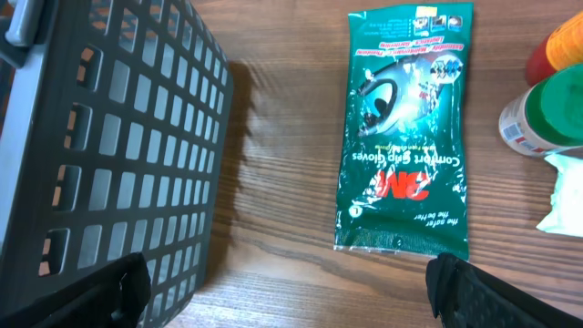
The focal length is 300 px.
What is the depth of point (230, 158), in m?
0.405
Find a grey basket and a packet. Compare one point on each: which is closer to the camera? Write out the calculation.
Grey basket: at (112, 139), depth: about 19.4 cm
Packet: at (402, 212), depth: about 32.9 cm
Comparison: 19.4 < 32.9
Answer: grey basket
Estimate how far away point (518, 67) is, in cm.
32.9
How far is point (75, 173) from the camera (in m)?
0.169
